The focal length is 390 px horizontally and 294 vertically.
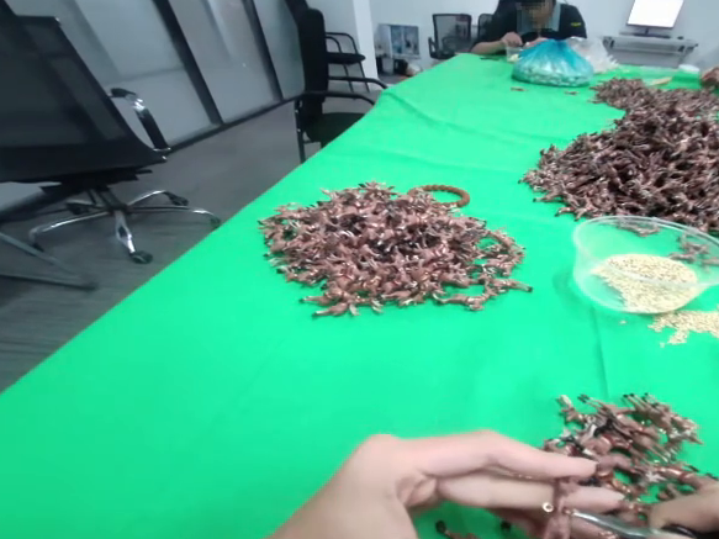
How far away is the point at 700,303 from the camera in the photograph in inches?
11.60

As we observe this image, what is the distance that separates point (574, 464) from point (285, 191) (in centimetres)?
53.3

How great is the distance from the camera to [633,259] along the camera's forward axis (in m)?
0.341

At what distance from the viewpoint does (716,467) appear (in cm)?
16.1

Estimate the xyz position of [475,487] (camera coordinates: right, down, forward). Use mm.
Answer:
(43, 113, 132)

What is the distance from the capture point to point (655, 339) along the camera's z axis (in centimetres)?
26.2

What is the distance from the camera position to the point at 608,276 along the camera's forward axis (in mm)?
334

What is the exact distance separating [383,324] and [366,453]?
0.191 m

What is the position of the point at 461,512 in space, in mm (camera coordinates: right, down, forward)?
(49, 166, 171)

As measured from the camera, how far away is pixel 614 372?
23.9cm

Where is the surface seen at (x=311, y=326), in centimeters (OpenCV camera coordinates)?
(-3.6, 6.2, 33.4)

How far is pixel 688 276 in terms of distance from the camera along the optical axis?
0.973 ft

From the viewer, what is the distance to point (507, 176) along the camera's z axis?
604mm

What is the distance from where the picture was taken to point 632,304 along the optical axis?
0.299 metres
